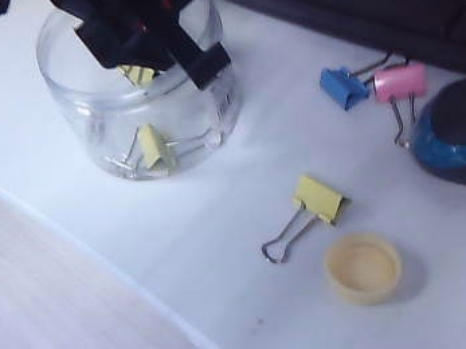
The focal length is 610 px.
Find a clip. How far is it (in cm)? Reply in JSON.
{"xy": [313, 197], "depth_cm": 30.7}
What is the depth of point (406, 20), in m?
0.34
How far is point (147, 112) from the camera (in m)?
0.32
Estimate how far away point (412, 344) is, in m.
0.27
